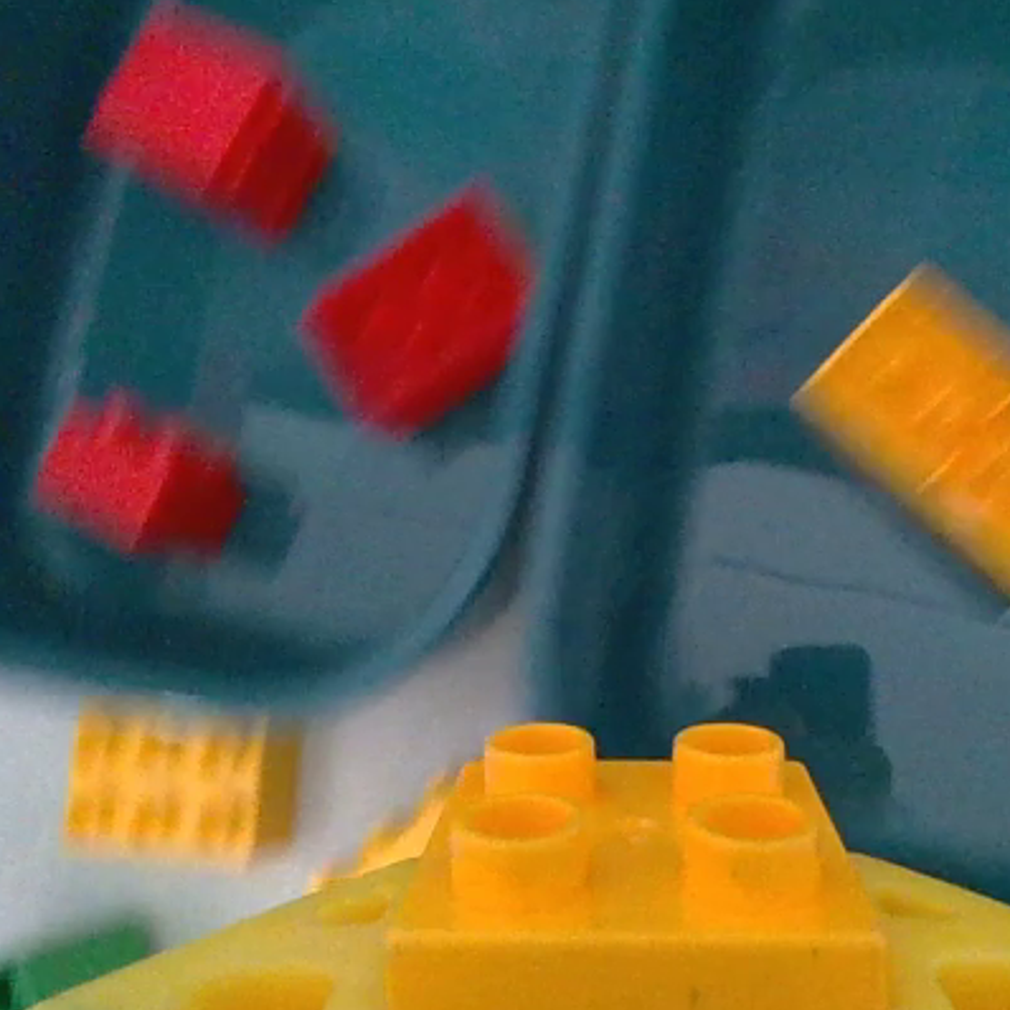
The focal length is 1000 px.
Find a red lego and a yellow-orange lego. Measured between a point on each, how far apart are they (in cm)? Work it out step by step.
Red lego: at (409, 331), depth: about 22.3 cm
Yellow-orange lego: at (935, 399), depth: about 19.9 cm
Gap in the image plane: about 11.1 cm
Depth gap = 22.3 - 19.9 = 2.4 cm
Distance = sqrt(gap in the image plane^2 + depth gap^2) = sqrt(11.1^2 + 2.4^2) = 11.4 cm
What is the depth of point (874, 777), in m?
0.214
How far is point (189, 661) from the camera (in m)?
0.210
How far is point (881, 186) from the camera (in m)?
0.233
